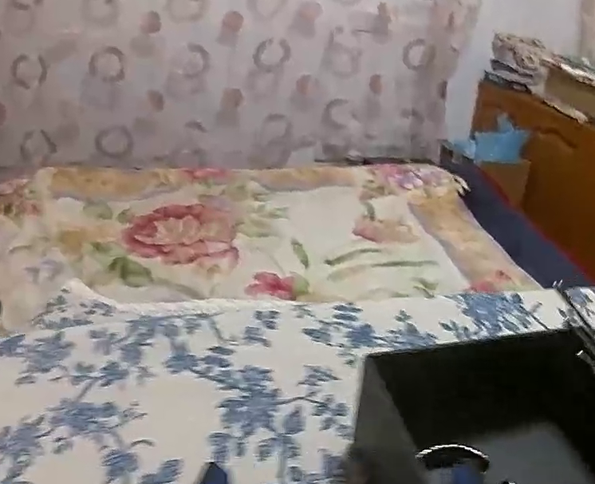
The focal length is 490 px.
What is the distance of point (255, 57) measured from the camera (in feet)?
6.272

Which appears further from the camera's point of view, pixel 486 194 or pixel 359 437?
pixel 486 194

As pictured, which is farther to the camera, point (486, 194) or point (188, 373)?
point (486, 194)

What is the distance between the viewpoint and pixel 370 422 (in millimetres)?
197

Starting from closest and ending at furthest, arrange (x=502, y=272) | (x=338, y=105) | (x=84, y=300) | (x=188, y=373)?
(x=188, y=373), (x=84, y=300), (x=502, y=272), (x=338, y=105)

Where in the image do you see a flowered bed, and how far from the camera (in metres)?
[217, 236], 1.034 metres

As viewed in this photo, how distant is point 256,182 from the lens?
51.14 inches

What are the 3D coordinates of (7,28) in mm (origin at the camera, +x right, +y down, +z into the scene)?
(-1139, -906, 1571)

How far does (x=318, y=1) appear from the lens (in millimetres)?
1849

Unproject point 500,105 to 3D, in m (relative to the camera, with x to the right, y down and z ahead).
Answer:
(0.875, -0.647, 2.009)

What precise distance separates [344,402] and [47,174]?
1.200 metres

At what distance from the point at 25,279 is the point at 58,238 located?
0.187 meters

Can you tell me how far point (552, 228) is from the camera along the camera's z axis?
67.61 inches

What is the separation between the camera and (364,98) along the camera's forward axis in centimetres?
206.5

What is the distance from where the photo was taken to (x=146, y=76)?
6.009 ft

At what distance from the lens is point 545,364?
0.227m

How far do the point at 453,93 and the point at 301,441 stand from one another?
221.1 centimetres

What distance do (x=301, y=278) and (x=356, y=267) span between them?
4.63 inches
